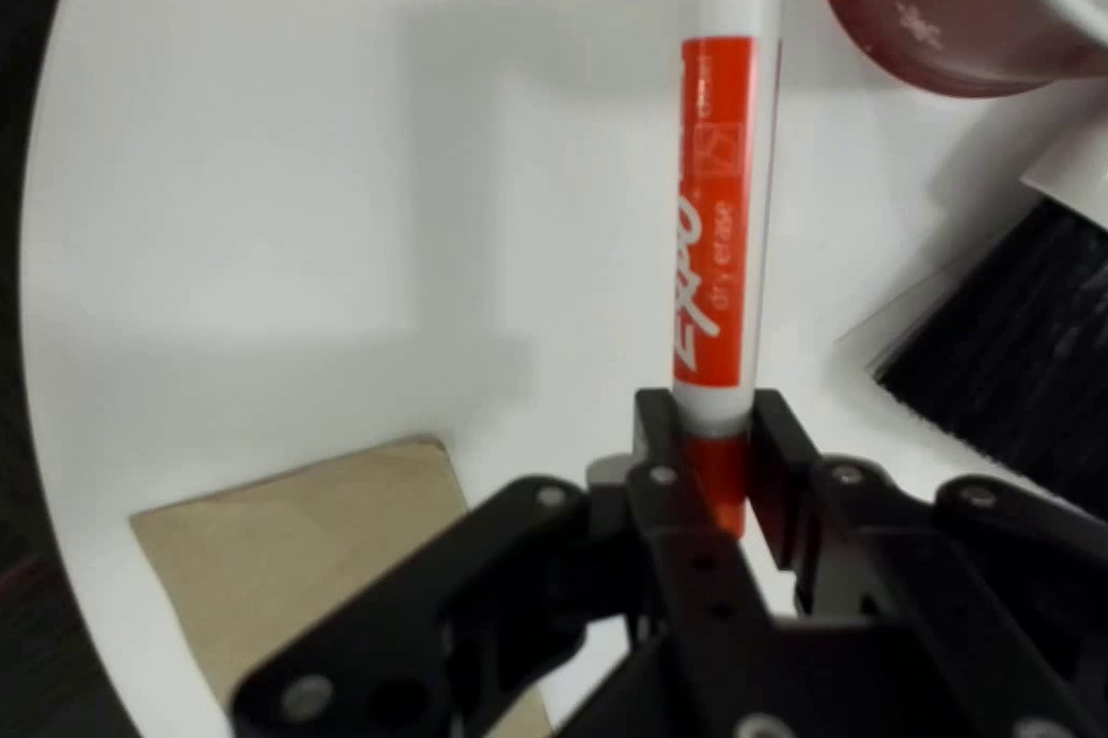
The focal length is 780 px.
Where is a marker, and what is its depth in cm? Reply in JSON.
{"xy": [716, 214], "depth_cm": 14.1}
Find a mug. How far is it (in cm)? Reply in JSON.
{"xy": [943, 33], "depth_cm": 16.8}
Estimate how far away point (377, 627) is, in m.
0.092
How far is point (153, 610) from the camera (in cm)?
25.3
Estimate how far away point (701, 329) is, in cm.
14.9
